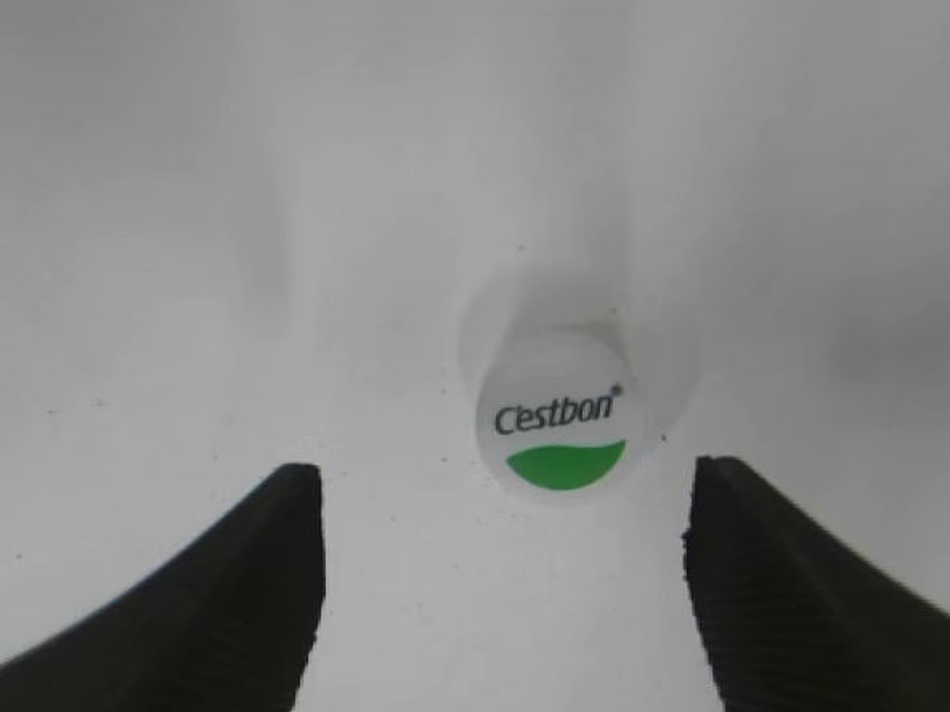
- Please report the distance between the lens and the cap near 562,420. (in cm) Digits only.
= 12.7
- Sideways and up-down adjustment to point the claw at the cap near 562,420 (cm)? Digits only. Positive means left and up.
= [-0.9, 1.1]
